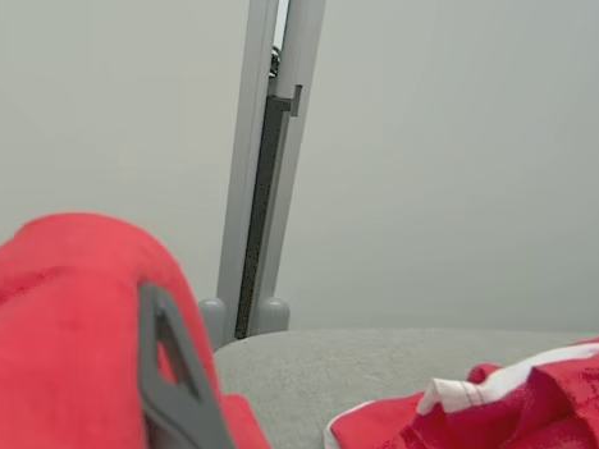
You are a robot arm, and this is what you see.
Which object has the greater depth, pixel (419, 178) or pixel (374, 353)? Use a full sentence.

Between pixel (419, 178) and pixel (374, 353), the one lying at greater depth is pixel (419, 178).

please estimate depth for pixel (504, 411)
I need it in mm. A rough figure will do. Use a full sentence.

From where the picture was taken, pixel (504, 411) is about 313 mm away.

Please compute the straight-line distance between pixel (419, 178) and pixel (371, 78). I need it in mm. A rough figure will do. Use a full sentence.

Measured in 3D, the distance from pixel (419, 178) to pixel (371, 78) is 135 mm.

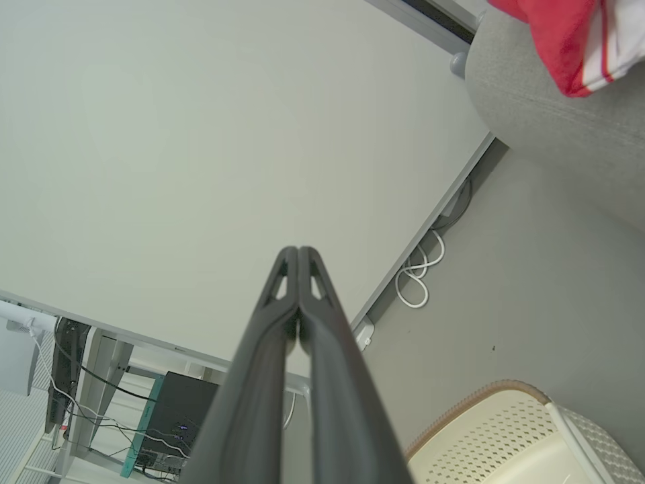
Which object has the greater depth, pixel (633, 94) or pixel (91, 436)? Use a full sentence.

Between pixel (633, 94) and pixel (91, 436), the one lying at greater depth is pixel (91, 436).

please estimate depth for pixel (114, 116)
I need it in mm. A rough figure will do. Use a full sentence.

From where the picture was taken, pixel (114, 116) is about 618 mm away.

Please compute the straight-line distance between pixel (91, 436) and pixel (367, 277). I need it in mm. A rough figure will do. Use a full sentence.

Measured in 3D, the distance from pixel (91, 436) to pixel (367, 277) is 1421 mm.

